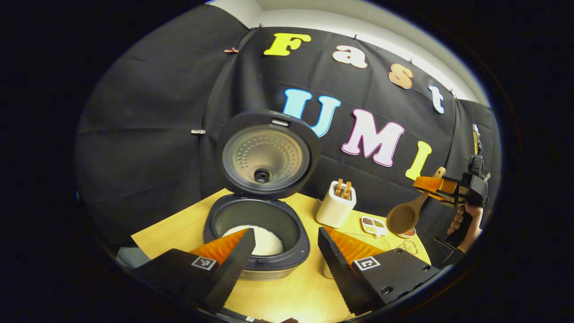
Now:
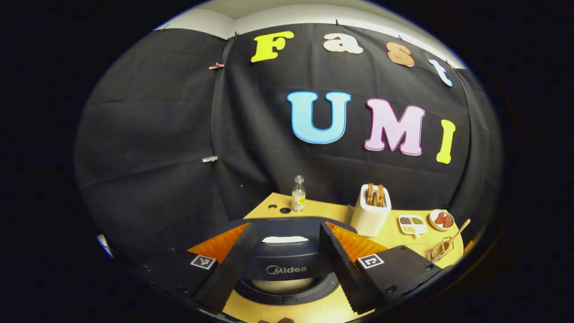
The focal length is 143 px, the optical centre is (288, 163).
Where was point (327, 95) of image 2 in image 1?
[320, 97]
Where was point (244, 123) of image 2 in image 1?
[239, 106]
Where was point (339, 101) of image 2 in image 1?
[329, 105]
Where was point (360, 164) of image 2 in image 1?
[333, 163]
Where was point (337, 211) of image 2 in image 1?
[304, 201]
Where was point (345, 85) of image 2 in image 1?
[339, 92]
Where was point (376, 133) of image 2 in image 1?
[354, 139]
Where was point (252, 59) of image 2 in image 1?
[265, 52]
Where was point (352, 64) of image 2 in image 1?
[352, 76]
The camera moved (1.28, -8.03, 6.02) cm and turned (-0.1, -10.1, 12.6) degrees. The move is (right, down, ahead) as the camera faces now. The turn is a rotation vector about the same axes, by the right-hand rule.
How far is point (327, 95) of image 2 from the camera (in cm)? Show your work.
Same point in image 1: (320, 97)
Lens distortion: too large to triangulate
Estimated depth ≈ 62.5 cm
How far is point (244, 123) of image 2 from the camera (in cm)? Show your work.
Same point in image 1: (239, 106)
Lens distortion: too large to triangulate
Estimated depth ≈ 80.3 cm
